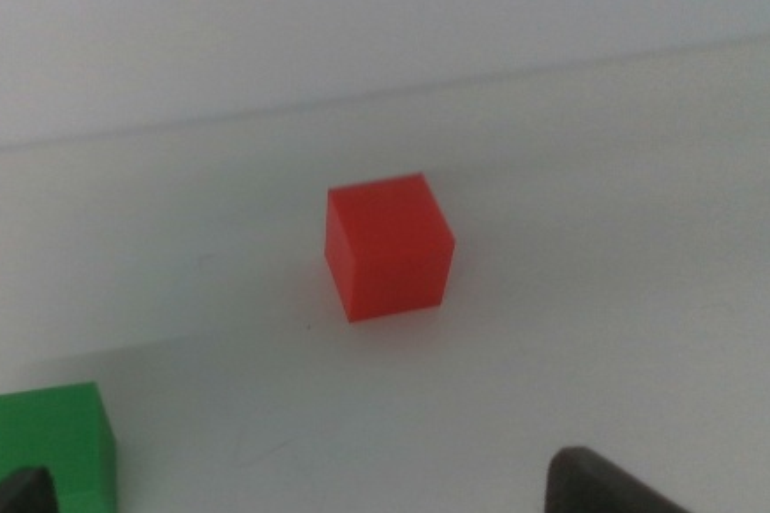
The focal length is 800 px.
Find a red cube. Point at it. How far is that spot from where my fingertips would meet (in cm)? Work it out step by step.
Where the fingertips would meet: pixel (317, 507), depth ≈ 11.9 cm
Red cube: pixel (390, 247), depth ≈ 38.9 cm
Forward = object depth − fingertip depth = 38.9 − 11.9 = 27.0 cm
Right of the fingertips ≈ 4.4 cm
Down from the fingertips ≈ -6.2 cm
Total distance = √(forward² + right² + down²) = √(27.0² + 4.4² + (-6.2)²) = 28.0 cm
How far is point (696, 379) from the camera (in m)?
0.395
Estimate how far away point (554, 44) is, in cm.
53.2
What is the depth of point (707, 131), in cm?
51.0
